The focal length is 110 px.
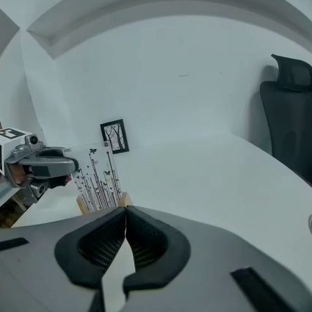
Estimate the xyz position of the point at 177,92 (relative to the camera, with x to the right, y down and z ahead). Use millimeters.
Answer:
(100, -265, 442)

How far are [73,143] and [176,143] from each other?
51.1 cm

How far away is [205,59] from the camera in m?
0.385

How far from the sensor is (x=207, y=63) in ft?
1.287

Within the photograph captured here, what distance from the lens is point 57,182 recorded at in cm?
17.1

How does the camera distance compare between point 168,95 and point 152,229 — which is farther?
point 168,95

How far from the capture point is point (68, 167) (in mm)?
136

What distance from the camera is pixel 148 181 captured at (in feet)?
1.011

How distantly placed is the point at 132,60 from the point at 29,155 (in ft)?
1.622

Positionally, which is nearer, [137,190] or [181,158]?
[137,190]

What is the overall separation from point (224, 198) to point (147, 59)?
21.14 inches

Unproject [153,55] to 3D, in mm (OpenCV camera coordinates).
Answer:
(14, -413, 366)

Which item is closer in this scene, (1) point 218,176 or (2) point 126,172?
(1) point 218,176

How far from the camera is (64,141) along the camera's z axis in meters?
0.397

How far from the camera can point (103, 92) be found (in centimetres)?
41.2

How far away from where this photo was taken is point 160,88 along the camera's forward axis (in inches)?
16.91

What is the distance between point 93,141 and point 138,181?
0.358m

